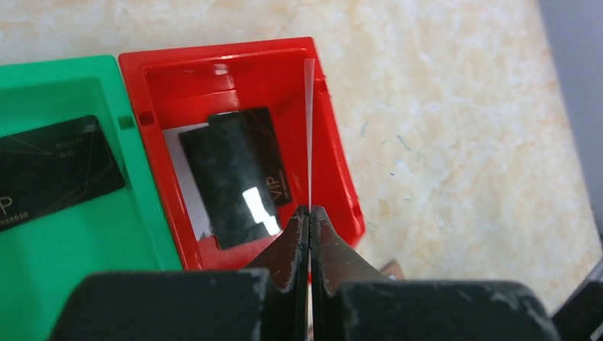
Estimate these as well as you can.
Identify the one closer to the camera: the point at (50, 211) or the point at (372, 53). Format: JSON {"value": "point at (50, 211)"}
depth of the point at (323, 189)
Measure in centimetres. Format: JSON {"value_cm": 24.0}
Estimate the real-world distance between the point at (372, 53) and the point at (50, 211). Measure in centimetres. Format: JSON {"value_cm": 30.9}
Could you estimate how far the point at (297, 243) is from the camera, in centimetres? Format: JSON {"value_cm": 9.9}
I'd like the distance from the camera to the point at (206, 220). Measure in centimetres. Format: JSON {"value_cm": 24.9}
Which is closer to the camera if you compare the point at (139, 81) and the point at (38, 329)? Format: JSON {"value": "point at (139, 81)"}
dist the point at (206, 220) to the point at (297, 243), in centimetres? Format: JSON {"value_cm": 16.6}
